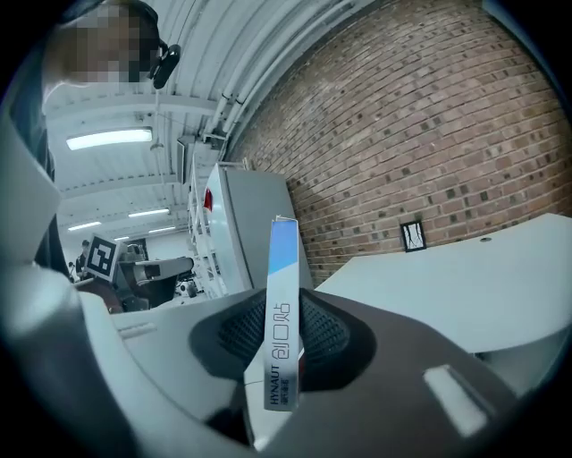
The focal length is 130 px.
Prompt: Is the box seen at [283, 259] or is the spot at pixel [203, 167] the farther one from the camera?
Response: spot at pixel [203, 167]

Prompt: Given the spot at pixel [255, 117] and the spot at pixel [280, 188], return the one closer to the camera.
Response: spot at pixel [280, 188]

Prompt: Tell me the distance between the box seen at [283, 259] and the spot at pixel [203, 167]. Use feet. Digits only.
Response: 8.6

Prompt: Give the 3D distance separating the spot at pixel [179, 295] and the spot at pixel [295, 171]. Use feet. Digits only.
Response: 14.2

